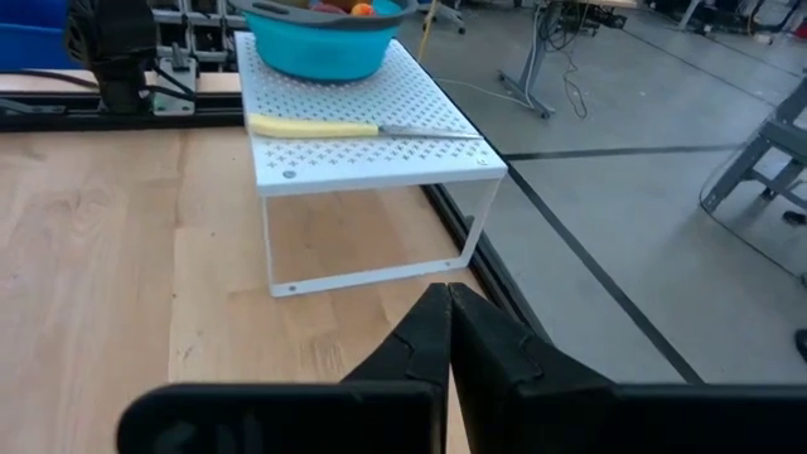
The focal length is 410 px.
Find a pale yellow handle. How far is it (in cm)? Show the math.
Pixel: (281, 128)
Opposite edges: (249, 124), (376, 135)
Size in the image = √((376 - 249)² + (135 - 124)²) = 127 px
True size ≈ 10.9 cm
Depth = focal length × true size / size in the image = 410 × 10.9 / 127 = 35.2 cm
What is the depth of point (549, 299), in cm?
162.5
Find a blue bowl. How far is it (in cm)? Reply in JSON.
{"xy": [320, 46], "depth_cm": 37.8}
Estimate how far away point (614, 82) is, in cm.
373.0
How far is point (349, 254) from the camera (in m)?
0.449
